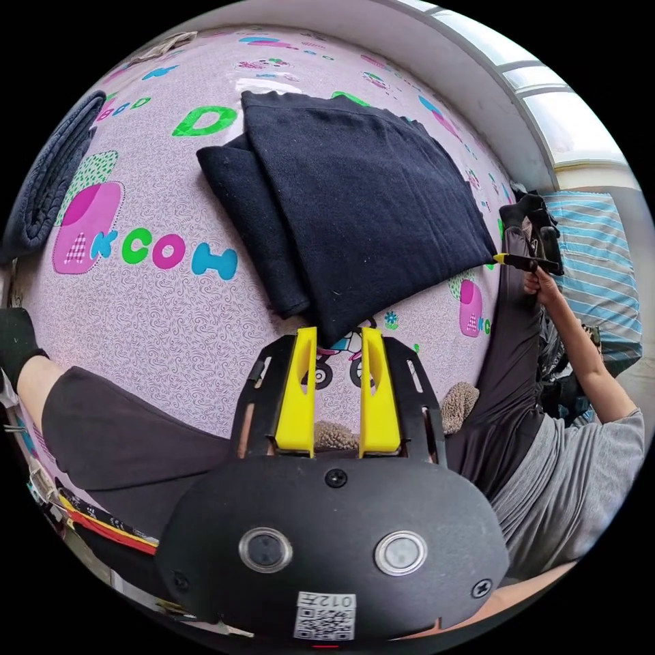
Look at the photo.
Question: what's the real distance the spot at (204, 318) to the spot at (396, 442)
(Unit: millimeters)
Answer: 186

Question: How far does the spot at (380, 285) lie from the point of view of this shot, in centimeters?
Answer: 22.1

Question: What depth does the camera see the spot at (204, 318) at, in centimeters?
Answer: 16.2

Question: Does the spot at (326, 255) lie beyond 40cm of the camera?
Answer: no

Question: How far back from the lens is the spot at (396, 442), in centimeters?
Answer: 6.1

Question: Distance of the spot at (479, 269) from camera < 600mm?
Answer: yes

